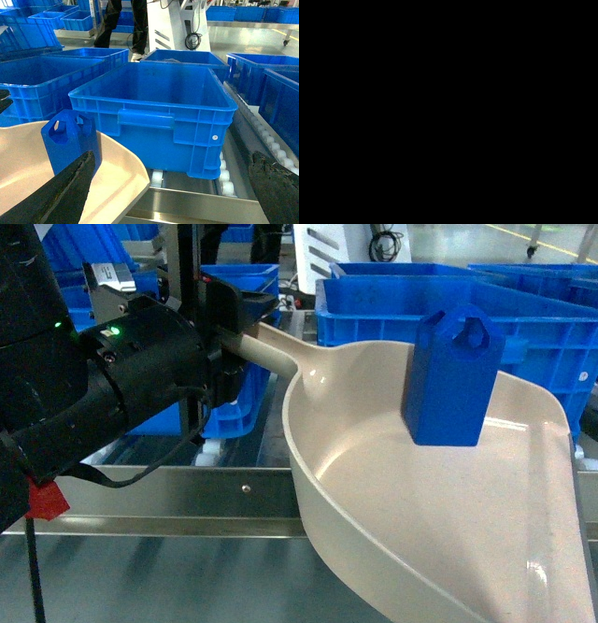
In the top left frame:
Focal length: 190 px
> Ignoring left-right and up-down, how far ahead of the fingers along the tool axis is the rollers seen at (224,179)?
approx. 20.7 cm
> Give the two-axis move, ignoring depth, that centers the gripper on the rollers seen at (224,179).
right: 14.5 cm, down: 25.2 cm
